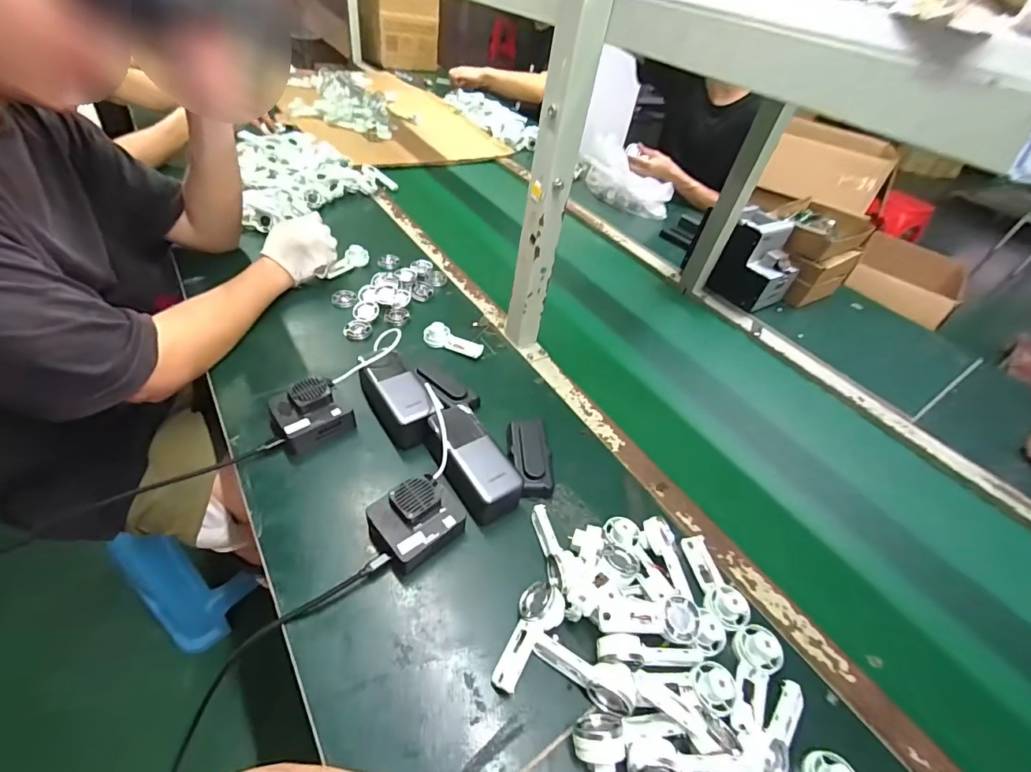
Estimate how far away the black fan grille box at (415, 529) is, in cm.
45.2
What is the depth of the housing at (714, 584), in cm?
46.2
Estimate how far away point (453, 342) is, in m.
0.658
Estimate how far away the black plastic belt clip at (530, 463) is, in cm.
54.2
